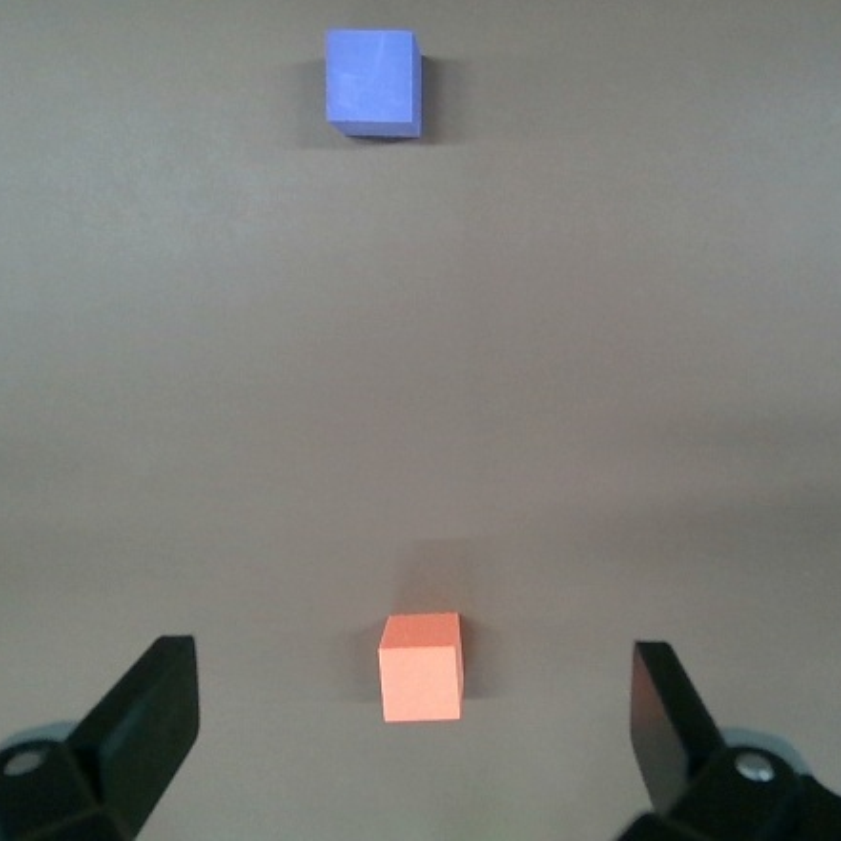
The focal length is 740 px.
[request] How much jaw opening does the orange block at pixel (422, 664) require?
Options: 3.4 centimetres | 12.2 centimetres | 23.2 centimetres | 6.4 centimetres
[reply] 6.4 centimetres
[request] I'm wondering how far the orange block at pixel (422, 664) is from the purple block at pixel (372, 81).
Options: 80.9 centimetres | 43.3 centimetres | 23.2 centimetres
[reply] 43.3 centimetres
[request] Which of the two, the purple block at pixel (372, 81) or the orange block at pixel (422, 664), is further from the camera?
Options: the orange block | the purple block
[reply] the orange block
